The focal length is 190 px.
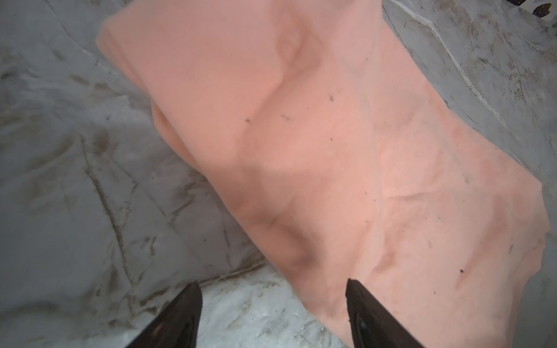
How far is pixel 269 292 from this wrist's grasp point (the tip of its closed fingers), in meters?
0.050

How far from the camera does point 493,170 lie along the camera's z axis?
0.697 feet

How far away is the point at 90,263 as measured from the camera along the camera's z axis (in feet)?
0.364

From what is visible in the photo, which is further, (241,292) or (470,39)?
(470,39)

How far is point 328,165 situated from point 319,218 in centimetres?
3.0

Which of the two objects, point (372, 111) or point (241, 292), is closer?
point (241, 292)

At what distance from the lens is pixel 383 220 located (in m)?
0.155

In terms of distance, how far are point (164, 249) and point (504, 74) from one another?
0.507 m

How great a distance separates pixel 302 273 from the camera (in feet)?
0.383

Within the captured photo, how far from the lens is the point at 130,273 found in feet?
0.381

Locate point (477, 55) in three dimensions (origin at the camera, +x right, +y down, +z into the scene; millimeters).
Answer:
(301, -176, 290)

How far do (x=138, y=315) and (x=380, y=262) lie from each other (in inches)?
6.45

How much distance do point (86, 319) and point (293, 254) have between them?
0.118 m

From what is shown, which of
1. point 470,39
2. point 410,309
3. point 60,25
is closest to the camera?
point 60,25

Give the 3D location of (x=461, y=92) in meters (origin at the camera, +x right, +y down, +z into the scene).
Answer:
(0.249, -0.112, 0.260)

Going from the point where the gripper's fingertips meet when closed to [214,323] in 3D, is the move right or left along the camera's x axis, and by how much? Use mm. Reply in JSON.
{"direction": "left", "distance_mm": 38}

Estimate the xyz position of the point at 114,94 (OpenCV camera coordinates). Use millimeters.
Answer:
(-106, -54, 129)

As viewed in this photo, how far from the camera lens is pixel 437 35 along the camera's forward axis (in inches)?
10.44

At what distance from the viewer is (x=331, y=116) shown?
11.8 centimetres

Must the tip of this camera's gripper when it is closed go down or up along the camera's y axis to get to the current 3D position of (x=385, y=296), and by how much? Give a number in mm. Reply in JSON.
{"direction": "down", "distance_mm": 30}

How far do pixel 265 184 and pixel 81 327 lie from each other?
123 mm

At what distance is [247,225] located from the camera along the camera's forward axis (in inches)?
4.62

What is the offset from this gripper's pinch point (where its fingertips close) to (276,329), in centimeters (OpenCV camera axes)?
(0.2, 4.5, 4.2)

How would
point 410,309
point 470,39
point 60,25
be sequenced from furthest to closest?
1. point 470,39
2. point 410,309
3. point 60,25

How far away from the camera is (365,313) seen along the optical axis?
2.85 inches

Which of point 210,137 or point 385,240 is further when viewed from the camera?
point 385,240

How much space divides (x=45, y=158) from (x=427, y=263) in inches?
10.87
